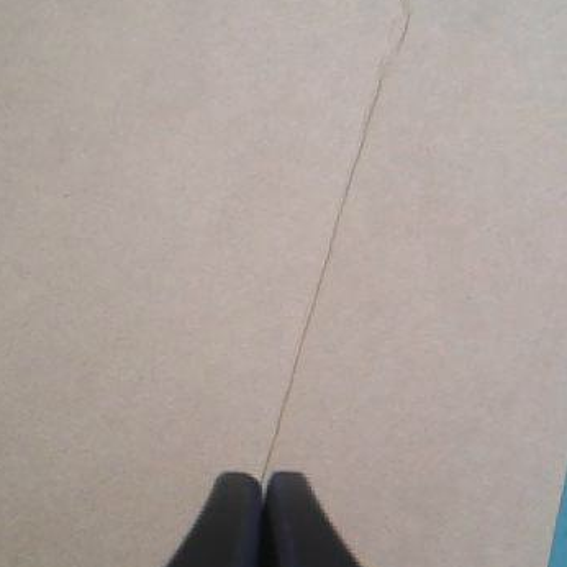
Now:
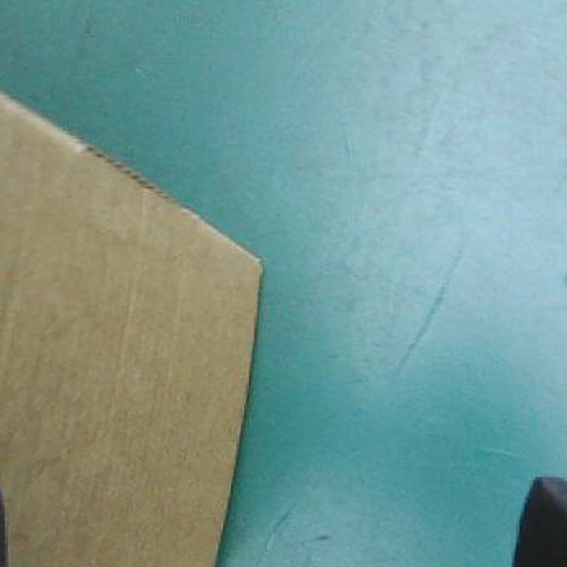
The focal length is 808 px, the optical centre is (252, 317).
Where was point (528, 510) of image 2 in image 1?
on the gripper
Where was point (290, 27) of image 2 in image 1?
out of view
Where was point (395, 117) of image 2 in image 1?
out of view
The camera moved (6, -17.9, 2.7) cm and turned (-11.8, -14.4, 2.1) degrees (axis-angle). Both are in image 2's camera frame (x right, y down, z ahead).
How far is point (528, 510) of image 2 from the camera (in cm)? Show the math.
In image 1: it moves with the camera, so can't triangulate
Depth: about 11.8 cm
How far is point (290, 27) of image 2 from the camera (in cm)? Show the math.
In image 1: out of view, so can't triangulate
Depth: about 26.0 cm
